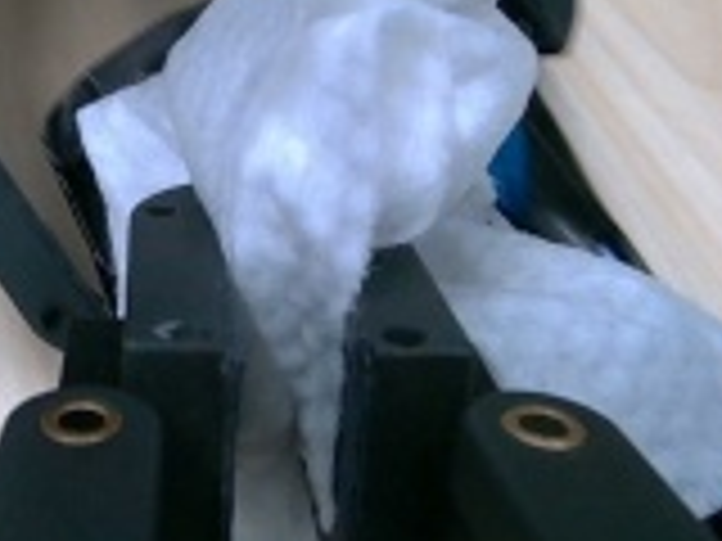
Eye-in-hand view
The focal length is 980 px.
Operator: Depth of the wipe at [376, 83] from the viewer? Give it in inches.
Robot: The wipe at [376, 83] sits about 3.2 in away.
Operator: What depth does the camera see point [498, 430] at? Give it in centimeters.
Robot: Close to 6.9 cm.
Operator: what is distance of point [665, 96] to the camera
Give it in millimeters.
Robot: That's 178 mm.
